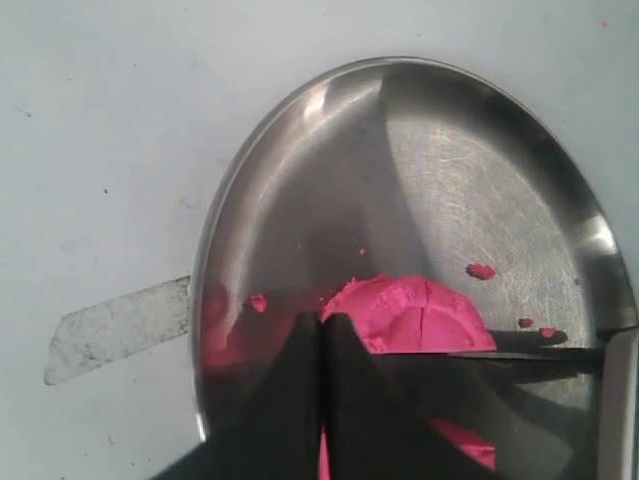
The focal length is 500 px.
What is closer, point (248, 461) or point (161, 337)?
point (248, 461)

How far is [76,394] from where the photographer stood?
0.164 meters

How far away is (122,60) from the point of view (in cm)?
19.3

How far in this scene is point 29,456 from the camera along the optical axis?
15.5cm

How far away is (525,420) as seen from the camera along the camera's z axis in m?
0.252

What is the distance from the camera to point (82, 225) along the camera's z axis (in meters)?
0.174

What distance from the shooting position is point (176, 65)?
0.203 metres

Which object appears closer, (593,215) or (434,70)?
(434,70)

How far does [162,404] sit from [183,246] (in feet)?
0.184

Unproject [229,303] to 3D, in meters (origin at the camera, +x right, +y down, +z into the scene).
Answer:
(-0.034, 0.024, 0.189)

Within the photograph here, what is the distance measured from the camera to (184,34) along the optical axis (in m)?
0.207

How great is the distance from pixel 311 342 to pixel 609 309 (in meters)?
0.254

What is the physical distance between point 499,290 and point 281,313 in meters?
0.125

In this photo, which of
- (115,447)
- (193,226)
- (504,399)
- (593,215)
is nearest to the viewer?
(115,447)

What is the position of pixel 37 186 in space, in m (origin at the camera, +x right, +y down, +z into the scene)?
(-0.096, -0.018, 0.170)

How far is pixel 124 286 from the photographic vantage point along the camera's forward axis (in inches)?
6.96

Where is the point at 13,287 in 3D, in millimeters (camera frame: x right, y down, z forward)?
(-98, 15, 161)

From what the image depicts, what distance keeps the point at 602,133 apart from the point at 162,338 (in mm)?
317

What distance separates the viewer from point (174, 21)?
20.6cm

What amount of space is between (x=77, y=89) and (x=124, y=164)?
0.032m

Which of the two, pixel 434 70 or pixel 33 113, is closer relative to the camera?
pixel 33 113

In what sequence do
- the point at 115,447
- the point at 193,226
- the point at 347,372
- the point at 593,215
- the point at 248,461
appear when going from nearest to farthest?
the point at 248,461 < the point at 347,372 < the point at 115,447 < the point at 193,226 < the point at 593,215

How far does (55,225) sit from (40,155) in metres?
0.026
